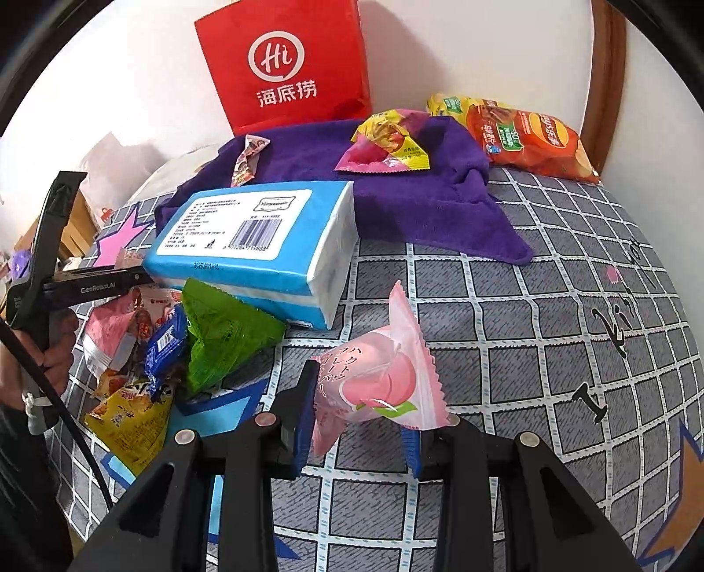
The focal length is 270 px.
dist the point at [306, 245] to the green foil pouch @ [225, 335]?
(A) 0.017 m (B) 0.134 m (C) 0.067 m (D) 0.033 m
C
Tell me the distance between the blue biscuit packet @ [167, 348] and the point at [572, 431].
(A) 2.330 m (B) 1.101 m (C) 0.520 m (D) 0.245 m
D
what depth is the barcode label @ [260, 238] at
(A) 0.073 m (B) 0.103 m (C) 0.051 m (D) 0.147 m
D
Now determine: the orange crisp bag @ [528, 139] or the point at [517, 104], which is farther from the camera?
(A) the orange crisp bag @ [528, 139] (B) the point at [517, 104]
B
quick q: the blue biscuit packet @ [167, 348] under 0.2 m from the cam?
(A) Yes (B) No
A
From the viewpoint of this shot, is the pink peach-printed sweet wrapper @ [379, 374] under 0.046 m away?
(A) No (B) Yes
A
how far away is the pink-and-yellow snack pouch @ [387, 145] from the camera in this shot
(A) 0.415 m (B) 0.155 m (C) 0.094 m (D) 0.253 m
D
Measure the orange crisp bag @ [528, 139] to the point at [276, 426], straight line.
(A) 0.247 m (B) 0.593 m (C) 0.383 m (D) 0.919 m
C
